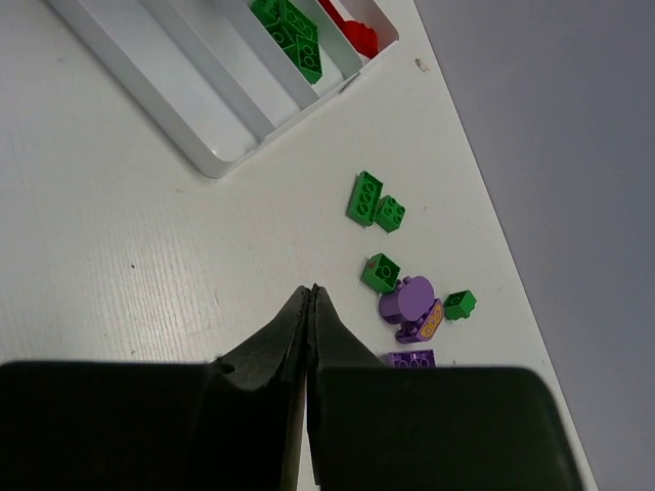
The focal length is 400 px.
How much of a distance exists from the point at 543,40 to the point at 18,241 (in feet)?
2.166

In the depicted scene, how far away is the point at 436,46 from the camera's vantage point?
2.255ft

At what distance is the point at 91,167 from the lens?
12.80 inches

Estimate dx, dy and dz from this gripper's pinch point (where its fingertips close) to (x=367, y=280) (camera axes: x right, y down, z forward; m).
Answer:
(0.051, 0.016, 0.299)

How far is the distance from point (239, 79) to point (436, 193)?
0.308m

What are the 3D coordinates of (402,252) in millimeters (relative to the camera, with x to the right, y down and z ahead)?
(94, 1, 504)

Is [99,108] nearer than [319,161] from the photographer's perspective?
Yes

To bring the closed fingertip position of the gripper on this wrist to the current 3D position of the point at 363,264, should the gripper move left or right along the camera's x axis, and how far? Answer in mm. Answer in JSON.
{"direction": "right", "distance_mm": 48}

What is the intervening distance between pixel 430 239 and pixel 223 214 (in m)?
0.286

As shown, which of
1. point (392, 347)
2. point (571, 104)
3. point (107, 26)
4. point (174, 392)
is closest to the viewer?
point (174, 392)

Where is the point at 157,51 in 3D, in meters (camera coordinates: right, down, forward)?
(-0.166, -0.195, 0.386)

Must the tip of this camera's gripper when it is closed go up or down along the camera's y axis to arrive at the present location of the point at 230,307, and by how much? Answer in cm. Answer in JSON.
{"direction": "down", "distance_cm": 3.3}

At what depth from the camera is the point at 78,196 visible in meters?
0.314

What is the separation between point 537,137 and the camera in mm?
586

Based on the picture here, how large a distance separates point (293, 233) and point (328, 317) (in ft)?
1.016

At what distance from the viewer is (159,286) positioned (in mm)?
328

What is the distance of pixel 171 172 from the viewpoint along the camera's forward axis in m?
0.363

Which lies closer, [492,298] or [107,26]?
[107,26]

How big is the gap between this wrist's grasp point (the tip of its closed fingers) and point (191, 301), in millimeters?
221

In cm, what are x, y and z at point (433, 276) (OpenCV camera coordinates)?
(13.8, 3.3, 52.3)

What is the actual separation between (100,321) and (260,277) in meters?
0.139

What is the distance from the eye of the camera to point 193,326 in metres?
0.335

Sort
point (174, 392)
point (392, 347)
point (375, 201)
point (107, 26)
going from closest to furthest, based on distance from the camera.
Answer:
point (174, 392) < point (107, 26) < point (392, 347) < point (375, 201)

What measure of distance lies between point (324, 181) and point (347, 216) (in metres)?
0.048

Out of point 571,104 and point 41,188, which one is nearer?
point 41,188

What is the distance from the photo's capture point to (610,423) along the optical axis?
1.877 ft

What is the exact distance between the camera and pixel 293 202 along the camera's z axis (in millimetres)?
430
